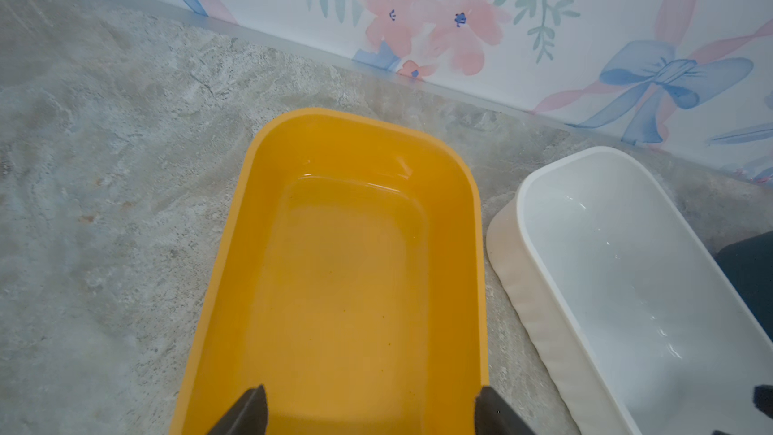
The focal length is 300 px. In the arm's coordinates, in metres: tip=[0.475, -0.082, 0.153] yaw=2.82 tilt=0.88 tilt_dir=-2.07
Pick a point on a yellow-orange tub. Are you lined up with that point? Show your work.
Yellow-orange tub: at (347, 254)
Where the gripper would land, going straight down: (327, 384)
Offset right in the image ≈ 0.012 m
Offset up in the image ≈ 0.091 m
Image right, in the arm's axes = (cos(yaw), sin(yaw)) = (cos(2.82), sin(2.82)) = (-0.949, 0.316)
Image up, in the arm's axes = (-sin(yaw), cos(yaw)) = (-0.316, -0.949)
Move = offset right × image right + offset up × image up = 0.012 × (-0.949, 0.316) + 0.091 × (-0.316, -0.949) = (-0.040, -0.083) m
New position = tip + move = (0.475, -0.082) + (-0.040, -0.083) = (0.435, -0.165) m
Distance to move = √((-0.040)² + (-0.083)²) = 0.092 m
Lined up (within 0.02 m)? 0.092 ≥ 0.02, so no
